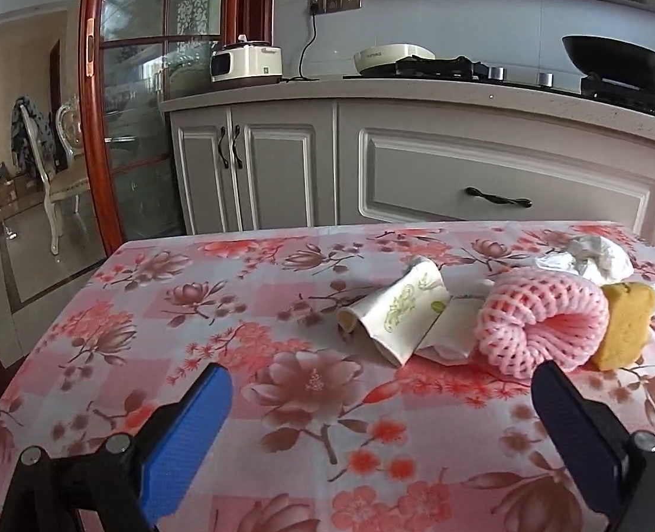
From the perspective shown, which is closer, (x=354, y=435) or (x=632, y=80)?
(x=354, y=435)

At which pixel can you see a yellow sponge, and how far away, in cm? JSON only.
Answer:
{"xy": [623, 331], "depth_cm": 19.5}

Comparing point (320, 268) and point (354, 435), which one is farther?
point (320, 268)

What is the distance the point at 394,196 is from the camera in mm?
768

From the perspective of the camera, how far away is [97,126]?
3.474 ft

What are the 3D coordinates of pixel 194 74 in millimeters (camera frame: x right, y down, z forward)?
(-635, -853, 1420)

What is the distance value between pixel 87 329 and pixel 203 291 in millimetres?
132

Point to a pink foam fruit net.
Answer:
(541, 322)

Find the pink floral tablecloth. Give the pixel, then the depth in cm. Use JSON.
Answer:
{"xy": [278, 479], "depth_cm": 17.7}

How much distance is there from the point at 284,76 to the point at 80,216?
1474 mm

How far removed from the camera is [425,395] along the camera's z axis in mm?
224

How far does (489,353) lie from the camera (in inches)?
8.39

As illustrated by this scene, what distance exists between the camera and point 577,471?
66mm

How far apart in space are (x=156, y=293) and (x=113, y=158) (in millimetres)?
1198

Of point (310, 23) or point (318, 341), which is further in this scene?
point (310, 23)

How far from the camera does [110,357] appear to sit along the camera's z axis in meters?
0.270

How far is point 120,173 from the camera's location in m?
1.287

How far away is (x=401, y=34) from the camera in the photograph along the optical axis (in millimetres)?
1110

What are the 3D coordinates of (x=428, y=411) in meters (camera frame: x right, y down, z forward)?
(0.062, 0.093, 0.212)

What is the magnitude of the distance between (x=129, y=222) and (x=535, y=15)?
5.578ft
